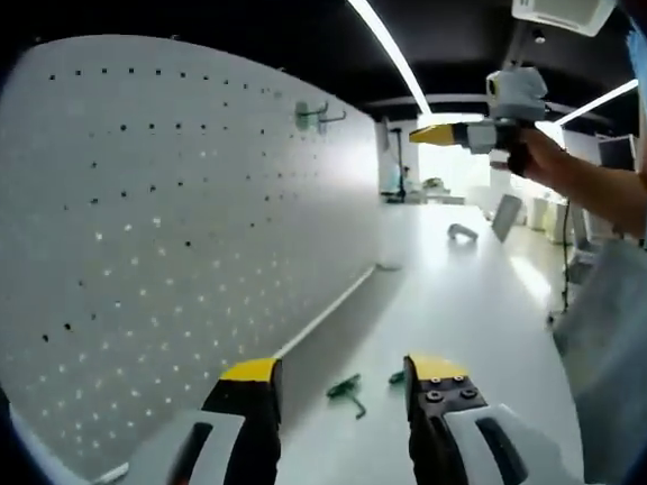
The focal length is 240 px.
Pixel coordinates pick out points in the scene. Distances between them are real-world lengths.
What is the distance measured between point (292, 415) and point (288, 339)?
12.1 centimetres

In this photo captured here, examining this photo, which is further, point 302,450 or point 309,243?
point 309,243

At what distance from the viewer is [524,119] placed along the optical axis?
17.3 cm

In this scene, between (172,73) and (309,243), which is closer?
(172,73)

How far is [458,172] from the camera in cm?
455.4

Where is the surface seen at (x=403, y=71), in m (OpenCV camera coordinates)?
(1.101, -2.476, 2.645)

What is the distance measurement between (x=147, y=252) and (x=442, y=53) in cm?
415.5

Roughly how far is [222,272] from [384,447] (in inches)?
8.82

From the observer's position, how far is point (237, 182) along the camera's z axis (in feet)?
0.732

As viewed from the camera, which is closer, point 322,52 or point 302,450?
point 302,450

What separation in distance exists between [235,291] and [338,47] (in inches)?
140.05

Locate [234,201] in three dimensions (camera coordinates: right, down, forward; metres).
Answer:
(-0.089, -0.040, 0.223)

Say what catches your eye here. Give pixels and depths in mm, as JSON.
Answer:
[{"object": "upright pegboard", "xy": [179, 220], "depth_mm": 173}]

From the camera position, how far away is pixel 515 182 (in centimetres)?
400.1

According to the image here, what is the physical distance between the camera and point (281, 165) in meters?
0.274

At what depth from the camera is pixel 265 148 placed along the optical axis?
0.249 m

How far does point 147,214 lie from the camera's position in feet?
0.486

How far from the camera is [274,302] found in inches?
11.17
